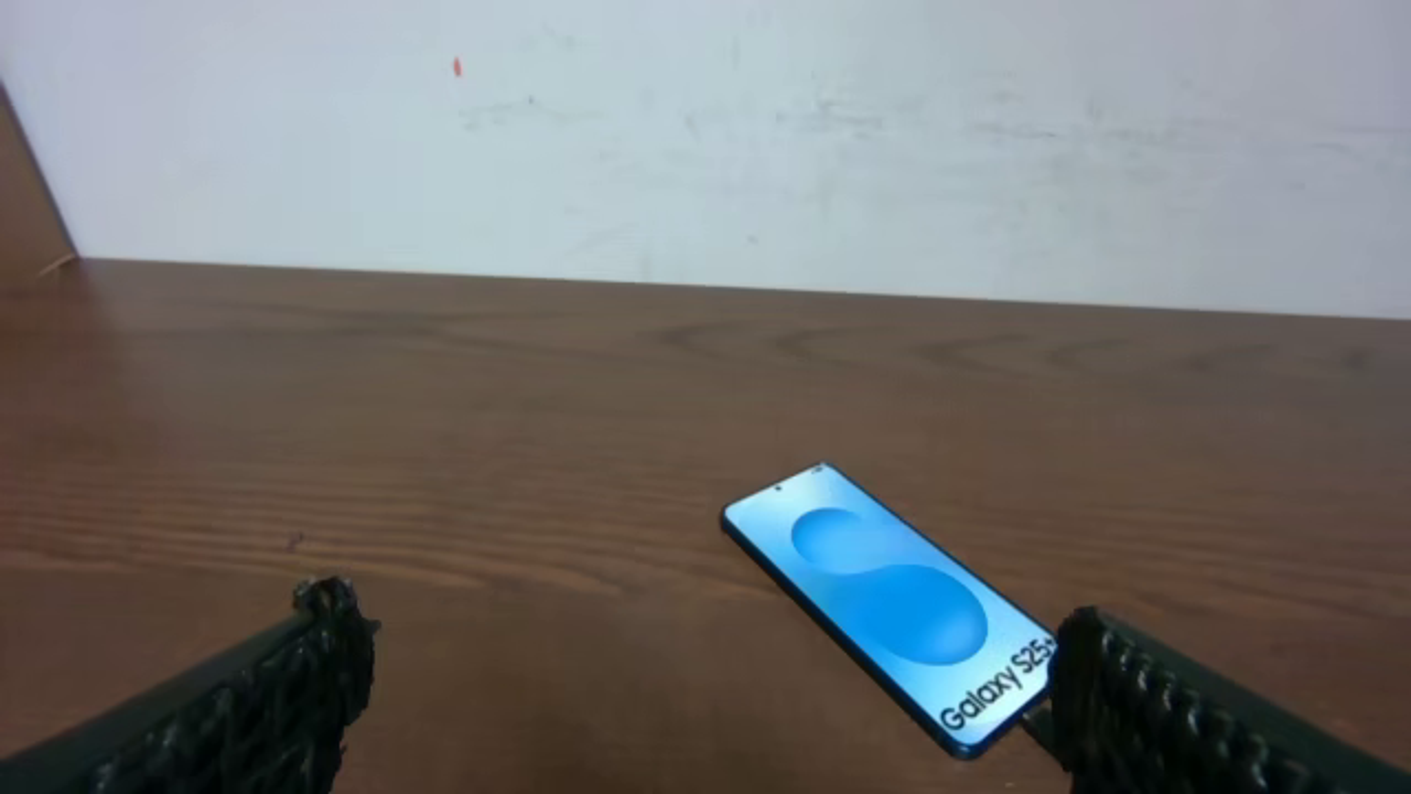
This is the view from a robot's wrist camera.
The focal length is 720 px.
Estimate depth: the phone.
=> Around 29.0 centimetres
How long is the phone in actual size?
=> Around 15.2 centimetres
